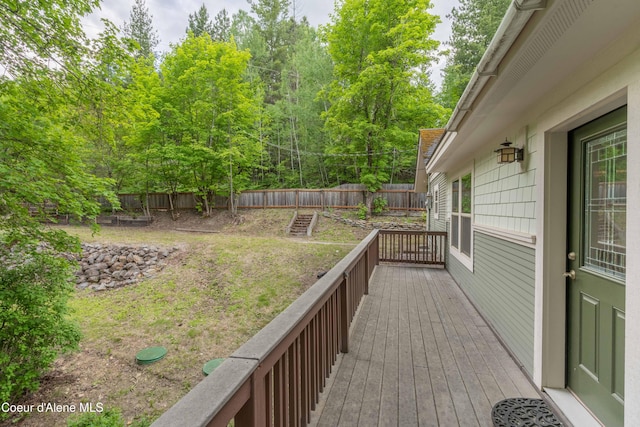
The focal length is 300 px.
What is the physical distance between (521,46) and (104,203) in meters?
23.0

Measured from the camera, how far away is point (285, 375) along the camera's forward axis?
1460 mm

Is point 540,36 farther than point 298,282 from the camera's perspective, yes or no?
No

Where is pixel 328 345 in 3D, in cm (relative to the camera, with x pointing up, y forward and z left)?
(-106, 240, -7)

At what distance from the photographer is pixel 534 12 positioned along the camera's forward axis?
134 centimetres

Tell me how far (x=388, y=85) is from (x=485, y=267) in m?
12.2

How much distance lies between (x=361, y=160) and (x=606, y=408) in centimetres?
1477

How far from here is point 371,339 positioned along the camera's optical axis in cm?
327

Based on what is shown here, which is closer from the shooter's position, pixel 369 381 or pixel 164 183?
pixel 369 381

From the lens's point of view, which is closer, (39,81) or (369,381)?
(369,381)

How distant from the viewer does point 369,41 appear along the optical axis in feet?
47.0

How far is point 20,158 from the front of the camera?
366 centimetres

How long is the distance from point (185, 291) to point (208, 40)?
13.3 meters

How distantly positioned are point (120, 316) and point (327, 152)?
13699 millimetres

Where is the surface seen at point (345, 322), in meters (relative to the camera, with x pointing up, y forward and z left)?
(-1.06, 2.90, -0.25)

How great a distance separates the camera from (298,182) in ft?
69.4

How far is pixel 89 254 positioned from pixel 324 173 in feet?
46.8

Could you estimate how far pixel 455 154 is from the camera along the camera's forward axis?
195 inches

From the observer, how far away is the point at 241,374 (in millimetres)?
964

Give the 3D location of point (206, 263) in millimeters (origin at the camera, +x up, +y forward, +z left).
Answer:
(-1592, 9516, 3613)

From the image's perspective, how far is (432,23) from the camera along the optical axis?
13.1 metres

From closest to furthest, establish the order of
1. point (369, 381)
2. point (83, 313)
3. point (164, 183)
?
point (369, 381) < point (83, 313) < point (164, 183)

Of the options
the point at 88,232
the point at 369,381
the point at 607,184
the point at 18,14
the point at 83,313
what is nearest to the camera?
the point at 607,184
